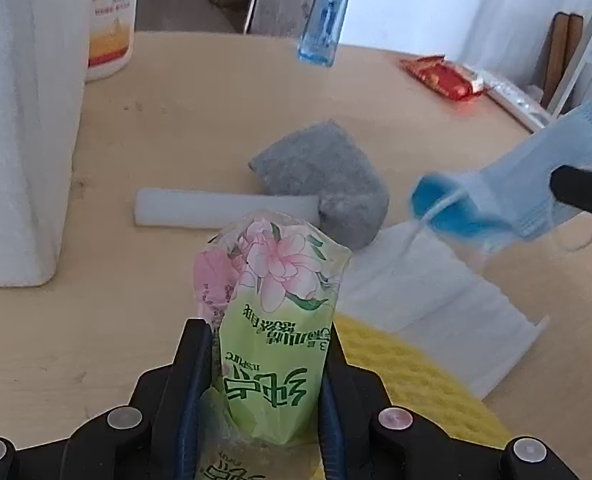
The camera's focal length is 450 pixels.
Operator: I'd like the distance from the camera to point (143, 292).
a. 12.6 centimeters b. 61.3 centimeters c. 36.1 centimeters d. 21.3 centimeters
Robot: d
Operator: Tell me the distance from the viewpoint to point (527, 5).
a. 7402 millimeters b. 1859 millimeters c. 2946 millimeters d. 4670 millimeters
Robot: b
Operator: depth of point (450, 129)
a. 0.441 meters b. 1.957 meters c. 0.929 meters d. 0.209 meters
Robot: a
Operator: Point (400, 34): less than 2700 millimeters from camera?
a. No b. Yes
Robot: b
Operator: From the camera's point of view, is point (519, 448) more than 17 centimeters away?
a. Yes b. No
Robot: b
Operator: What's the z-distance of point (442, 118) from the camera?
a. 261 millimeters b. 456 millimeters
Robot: b
